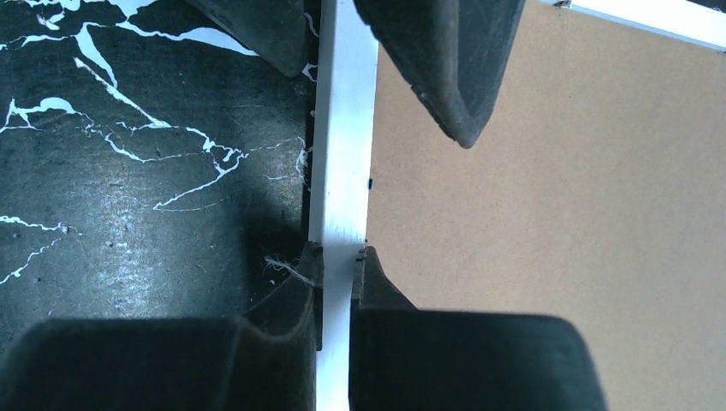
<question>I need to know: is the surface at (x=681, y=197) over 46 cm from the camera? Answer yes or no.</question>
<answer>No</answer>
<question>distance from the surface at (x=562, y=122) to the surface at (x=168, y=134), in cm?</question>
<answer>Around 19.3 cm</answer>
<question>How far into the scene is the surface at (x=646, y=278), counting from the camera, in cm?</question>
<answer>Around 23.8 cm</answer>
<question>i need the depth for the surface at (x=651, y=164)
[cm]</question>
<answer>Around 22.5 cm</answer>
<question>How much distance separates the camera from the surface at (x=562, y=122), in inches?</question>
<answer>Around 7.9 in</answer>
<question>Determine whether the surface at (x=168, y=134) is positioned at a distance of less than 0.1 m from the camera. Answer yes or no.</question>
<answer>No</answer>
